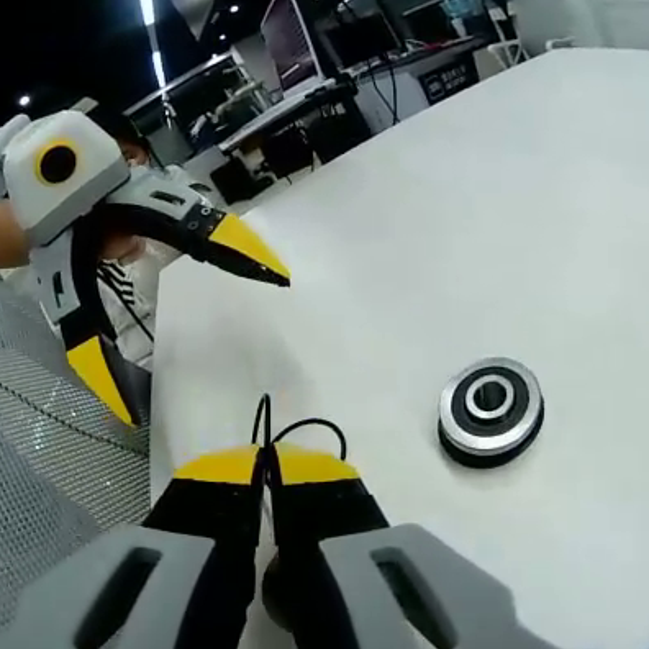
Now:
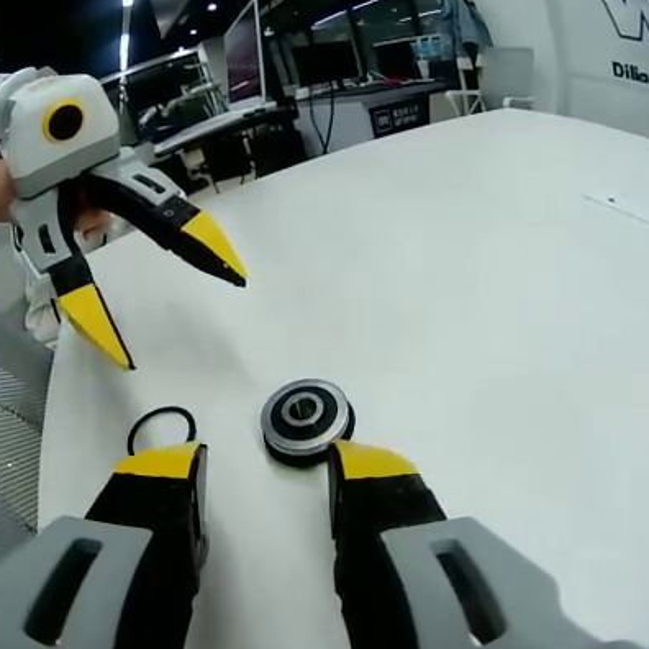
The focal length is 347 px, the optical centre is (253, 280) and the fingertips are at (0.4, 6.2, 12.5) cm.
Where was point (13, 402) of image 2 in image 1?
[111, 430]
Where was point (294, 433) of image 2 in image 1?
[478, 427]
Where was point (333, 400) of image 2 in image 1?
[523, 385]
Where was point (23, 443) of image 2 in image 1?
[128, 473]
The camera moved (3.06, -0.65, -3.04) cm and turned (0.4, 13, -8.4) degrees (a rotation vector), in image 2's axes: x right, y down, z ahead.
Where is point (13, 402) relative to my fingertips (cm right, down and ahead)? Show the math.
Match in image 1: (111, 430)
Lens distortion: too large to triangulate
Depth by eye ~ 22.1 cm
Right of the camera ~ -19.6 cm
Down from the camera ~ 10.0 cm
From the fingertips = (right, down, depth) - fingertips = (-19.6, 10.0, 22.1) - (0.4, 6.2, 12.5) = (-20.0, 3.8, 9.6) cm
Between the fingers? no
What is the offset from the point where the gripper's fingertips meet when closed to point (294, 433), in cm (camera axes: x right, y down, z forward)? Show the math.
Match in image 1: (478, 427)
Lens distortion: too large to triangulate
Depth by eye ~ 14.2 cm
Right of the camera ~ 1.8 cm
Down from the camera ~ 6.8 cm
From the fingertips = (right, down, depth) - fingertips = (1.8, 6.8, 14.2) - (0.4, 6.2, 12.5) = (1.4, 0.6, 1.7) cm
Between the fingers? no
